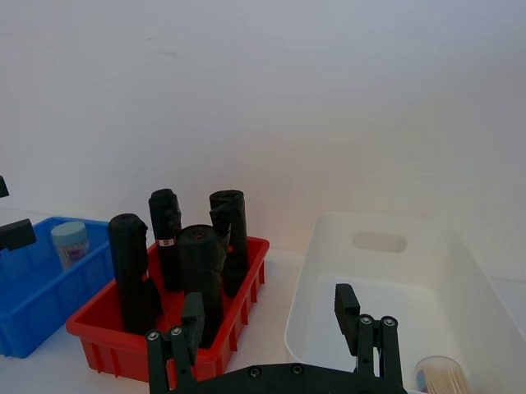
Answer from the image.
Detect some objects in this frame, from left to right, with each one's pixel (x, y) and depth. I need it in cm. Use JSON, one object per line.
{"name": "blue plastic basket", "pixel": [37, 296], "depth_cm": 39.5}
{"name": "light blue lidded container", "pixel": [70, 239], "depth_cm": 51.9}
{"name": "red plastic basket", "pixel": [108, 348], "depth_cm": 34.3}
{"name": "black cylindrical object", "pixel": [140, 303], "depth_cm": 39.9}
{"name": "black cylindrical object", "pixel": [165, 213], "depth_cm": 45.0}
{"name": "black cylindrical object", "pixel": [201, 255], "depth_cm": 32.7}
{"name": "black cylindrical object", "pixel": [228, 216], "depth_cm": 43.1}
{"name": "white plastic bin", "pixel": [421, 273], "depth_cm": 49.0}

